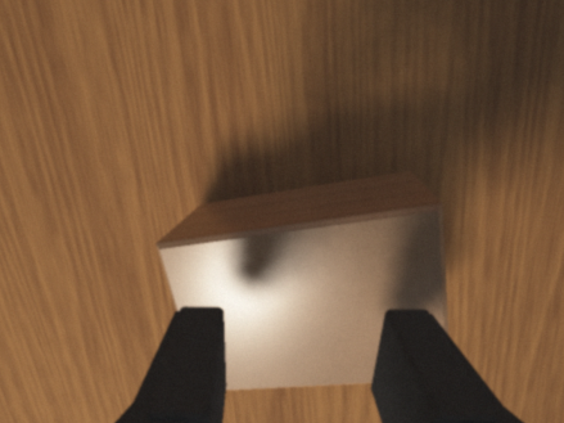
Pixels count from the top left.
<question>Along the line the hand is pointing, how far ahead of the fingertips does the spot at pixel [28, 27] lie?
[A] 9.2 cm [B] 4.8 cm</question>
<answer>[A] 9.2 cm</answer>
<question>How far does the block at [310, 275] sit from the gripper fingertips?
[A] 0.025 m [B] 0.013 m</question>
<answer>[A] 0.025 m</answer>
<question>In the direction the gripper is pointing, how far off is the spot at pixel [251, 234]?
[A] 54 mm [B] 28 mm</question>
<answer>[B] 28 mm</answer>
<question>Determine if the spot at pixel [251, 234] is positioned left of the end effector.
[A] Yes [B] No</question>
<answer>[A] Yes</answer>
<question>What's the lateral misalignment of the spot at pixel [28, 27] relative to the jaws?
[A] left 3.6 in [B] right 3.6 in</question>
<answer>[A] left 3.6 in</answer>
